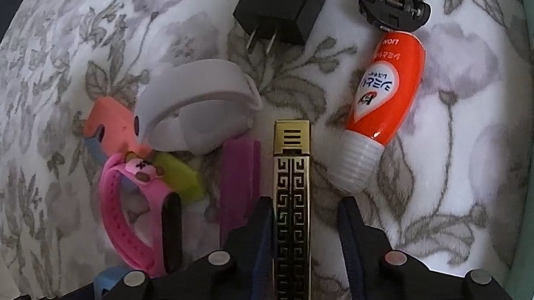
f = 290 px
Starting at the orange-and-white tube in the picture, which direction, right or left, leads horizontally to the gold-patterned bar? Answer: left
Approaching the orange-and-white tube to sweep it apart from the gold-patterned bar: come at it from the left or right, in camera terms? Answer: left
If a horizontal line sweeps up the photo from its bottom edge, which would it touch first, the gold-patterned bar or the orange-and-white tube? Answer: the gold-patterned bar
